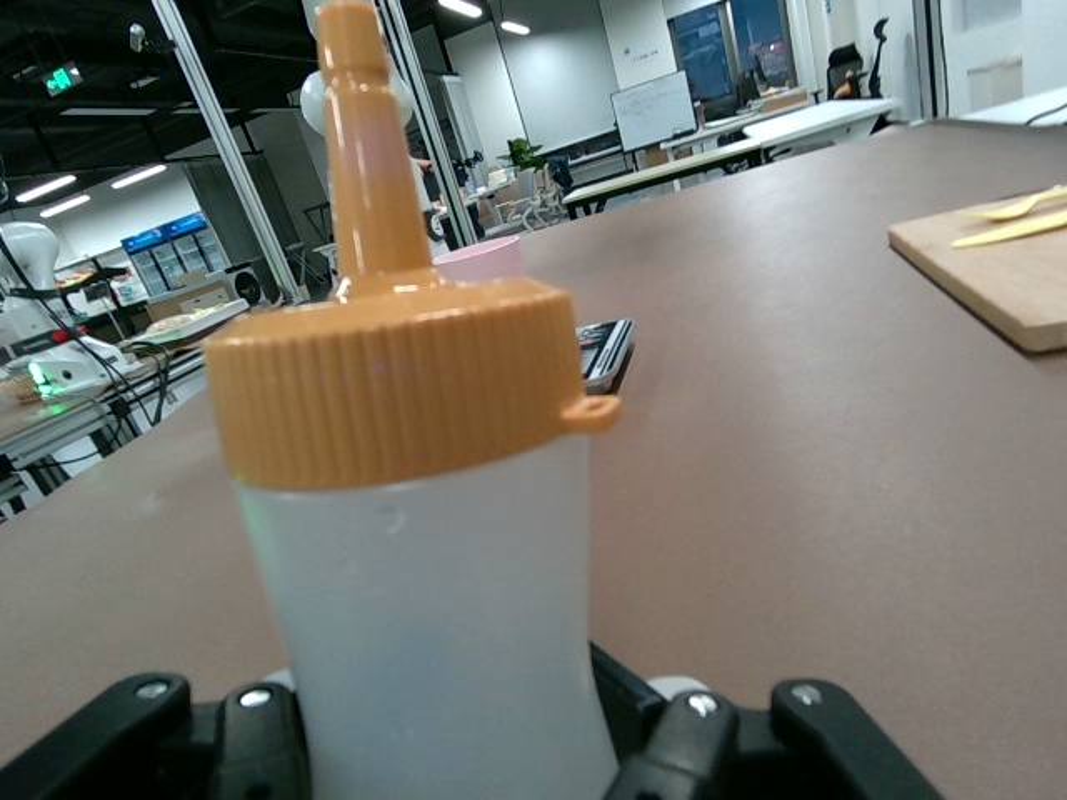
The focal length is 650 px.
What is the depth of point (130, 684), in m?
0.104
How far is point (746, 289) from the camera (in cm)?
63.3
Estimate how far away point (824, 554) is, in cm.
25.6
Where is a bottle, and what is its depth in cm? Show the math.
Position in the image: (419, 619)
Opposite edges: (212, 400), (619, 400)
Span in pixels = 619 - 212 = 407 px
Real span: about 5.9 cm
Distance = focal length * real span / span in pixels = 650 * 5.9 / 407 = 9.4 cm
